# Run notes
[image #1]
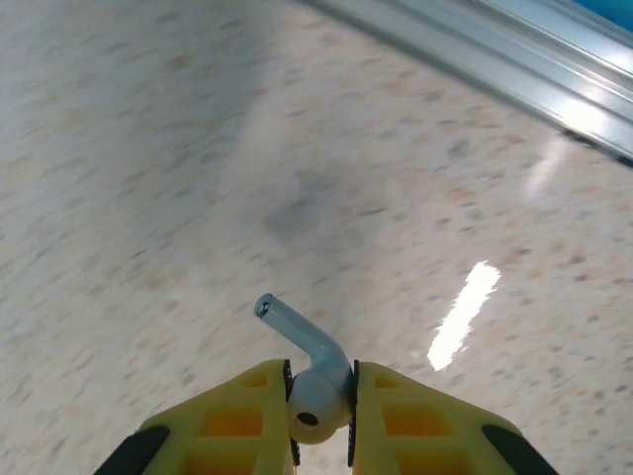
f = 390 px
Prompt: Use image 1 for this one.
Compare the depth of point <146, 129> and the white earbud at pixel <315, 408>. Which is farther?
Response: Point <146, 129>.

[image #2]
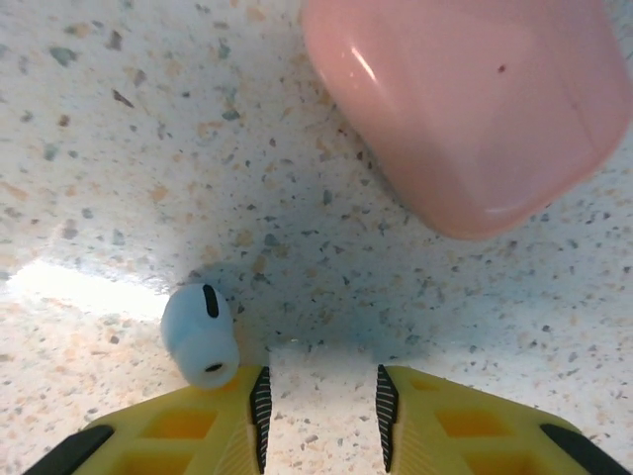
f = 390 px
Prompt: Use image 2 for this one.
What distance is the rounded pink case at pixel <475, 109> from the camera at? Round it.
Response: ~6 cm.

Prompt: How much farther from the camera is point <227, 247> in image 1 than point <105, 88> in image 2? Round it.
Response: 6 cm.

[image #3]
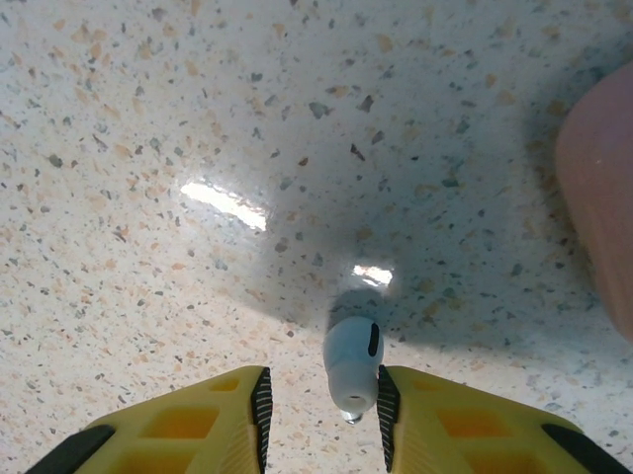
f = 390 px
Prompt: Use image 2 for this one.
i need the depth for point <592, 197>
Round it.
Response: ~9 cm.

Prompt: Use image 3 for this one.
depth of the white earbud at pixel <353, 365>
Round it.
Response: ~9 cm.

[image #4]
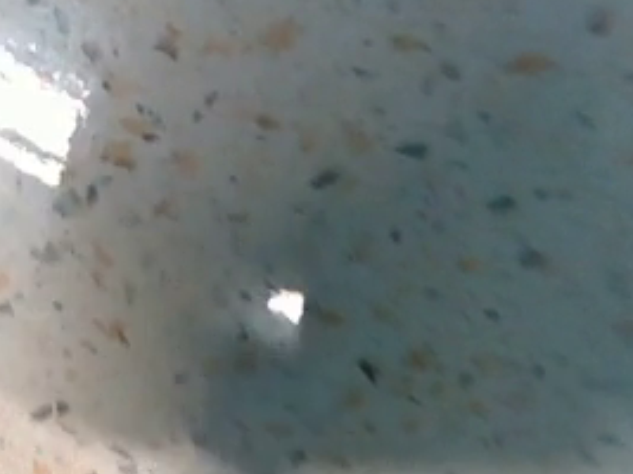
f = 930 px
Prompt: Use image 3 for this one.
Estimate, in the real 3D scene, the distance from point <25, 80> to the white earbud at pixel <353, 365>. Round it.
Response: ~10 cm.

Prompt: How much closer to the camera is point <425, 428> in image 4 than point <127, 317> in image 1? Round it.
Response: 4 cm.

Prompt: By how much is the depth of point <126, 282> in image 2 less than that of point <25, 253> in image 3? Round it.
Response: 3 cm.

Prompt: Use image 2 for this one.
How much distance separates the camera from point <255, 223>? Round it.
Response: ~9 cm.

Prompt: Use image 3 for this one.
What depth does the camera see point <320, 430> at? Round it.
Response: ~12 cm.

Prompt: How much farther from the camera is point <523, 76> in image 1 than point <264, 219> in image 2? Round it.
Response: 3 cm.

